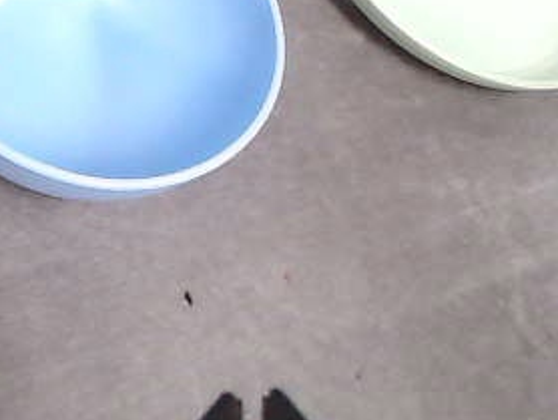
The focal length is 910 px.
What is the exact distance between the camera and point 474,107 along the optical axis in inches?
17.43

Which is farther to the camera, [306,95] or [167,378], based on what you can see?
[306,95]

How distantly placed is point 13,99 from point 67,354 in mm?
95

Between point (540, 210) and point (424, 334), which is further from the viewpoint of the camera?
point (540, 210)

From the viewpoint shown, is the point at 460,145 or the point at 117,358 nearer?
the point at 117,358

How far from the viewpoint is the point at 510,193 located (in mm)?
430

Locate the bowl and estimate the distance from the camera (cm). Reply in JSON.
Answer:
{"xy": [83, 17], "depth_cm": 35.5}

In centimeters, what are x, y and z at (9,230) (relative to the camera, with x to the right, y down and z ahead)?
(-9.6, 0.7, 32.2)

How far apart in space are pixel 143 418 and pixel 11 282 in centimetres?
6.6

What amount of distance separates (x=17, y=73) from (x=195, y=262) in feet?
0.318

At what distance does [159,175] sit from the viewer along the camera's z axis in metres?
0.312

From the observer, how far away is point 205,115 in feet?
1.117

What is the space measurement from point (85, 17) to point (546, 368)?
0.244 metres

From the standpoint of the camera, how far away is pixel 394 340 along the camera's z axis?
1.221 ft

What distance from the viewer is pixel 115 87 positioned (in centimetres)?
35.0

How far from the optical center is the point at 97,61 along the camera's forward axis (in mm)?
352

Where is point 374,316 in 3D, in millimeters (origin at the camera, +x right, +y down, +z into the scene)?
(39, 43, 373)

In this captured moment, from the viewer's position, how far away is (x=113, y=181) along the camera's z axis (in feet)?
0.928
